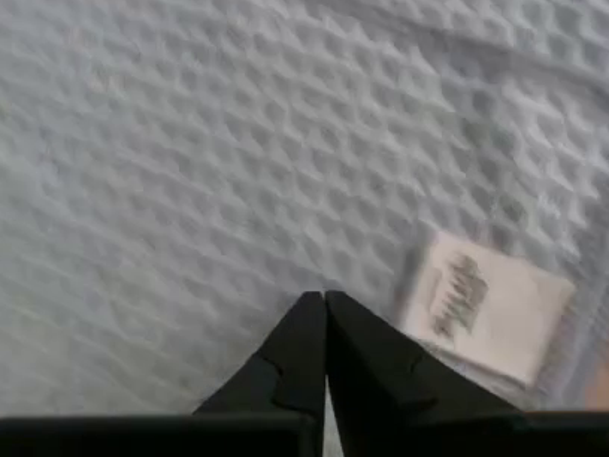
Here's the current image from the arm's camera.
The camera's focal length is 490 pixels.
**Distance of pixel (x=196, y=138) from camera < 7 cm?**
No.

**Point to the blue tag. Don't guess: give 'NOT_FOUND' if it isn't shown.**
NOT_FOUND

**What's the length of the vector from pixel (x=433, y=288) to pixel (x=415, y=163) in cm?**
Best guess: 3 cm.

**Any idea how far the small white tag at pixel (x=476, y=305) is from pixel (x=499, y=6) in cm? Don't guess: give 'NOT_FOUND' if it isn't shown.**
I'd say 7 cm.

